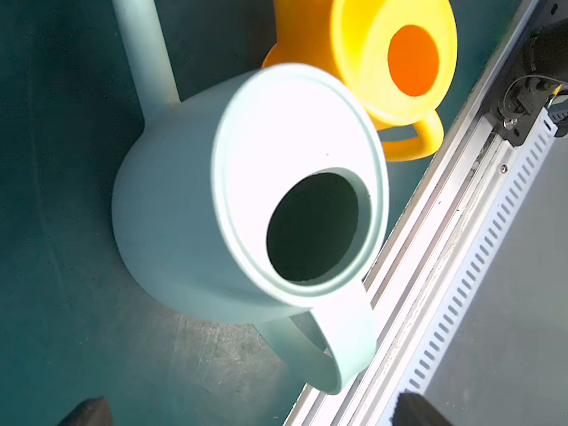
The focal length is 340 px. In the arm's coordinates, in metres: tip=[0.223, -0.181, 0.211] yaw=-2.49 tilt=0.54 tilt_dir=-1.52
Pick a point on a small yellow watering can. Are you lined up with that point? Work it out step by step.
Small yellow watering can: at (370, 28)
Where the gripper would land: (177, 256)
Gap right in the picture ≈ 0.093 m
Gap up in the picture ≈ 0.135 m
Picture right, in the arm's axes = (cos(yaw), sin(yaw)) = (cos(-2.49), sin(-2.49)) = (-0.795, -0.606)
Picture up, in the arm's axes = (-sin(yaw), cos(yaw)) = (0.606, -0.795)
Move = gap right × picture right + gap up × picture up = 0.093 × (-0.795, -0.606) + 0.135 × (0.606, -0.795) = (0.008, -0.164) m
New position = tip + move = (0.223, -0.181) + (0.008, -0.164) = (0.231, -0.345) m
Length of the move = √(0.008² + (-0.164)²) = 0.164 m
Lined up (within 0.02 m)? 0.164 ≥ 0.02, so no
